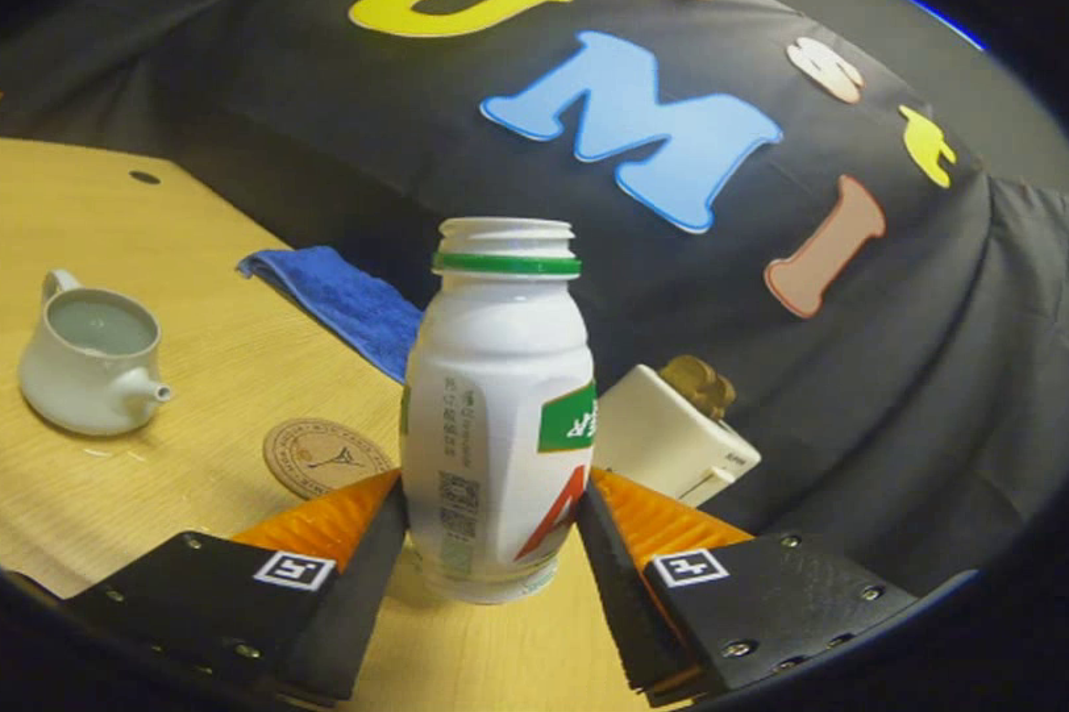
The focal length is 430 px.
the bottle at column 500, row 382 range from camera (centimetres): 10
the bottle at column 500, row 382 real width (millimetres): 53
